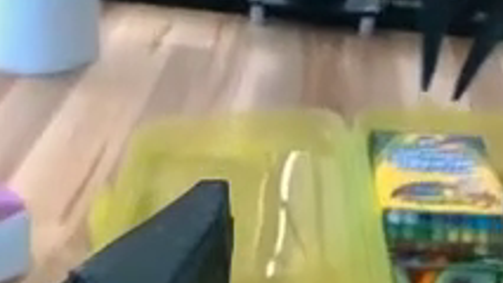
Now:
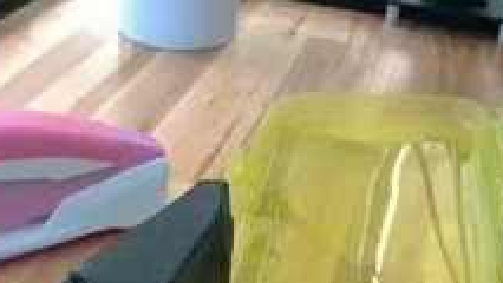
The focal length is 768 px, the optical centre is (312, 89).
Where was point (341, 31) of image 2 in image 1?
[206, 36]
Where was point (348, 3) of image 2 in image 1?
[213, 5]
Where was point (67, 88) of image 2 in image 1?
out of view
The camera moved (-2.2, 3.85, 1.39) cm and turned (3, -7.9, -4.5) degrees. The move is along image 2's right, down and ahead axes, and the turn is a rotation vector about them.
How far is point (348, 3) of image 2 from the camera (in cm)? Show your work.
Match in image 1: (213, 5)
Lens distortion: small
Without the rotation = (213, 5) rotated by (-3, 7.9, 4.5) degrees = (325, 43)
Shift in y = 43 - 3 = 40 px
Pixels from centre = 43 - 89 = -46 px
Depth = (focal length * move down - pixels from centre * move ahead) / shift = (768 * 3.85 - (-46) * 1.39) / 40 = (2956.8 - (-63.94)) / 40 = 3020.74 / 40 = 75.5 cm
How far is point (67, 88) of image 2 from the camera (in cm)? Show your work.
Match in image 1: out of view, so can't triangulate
Depth ≈ 52.2 cm
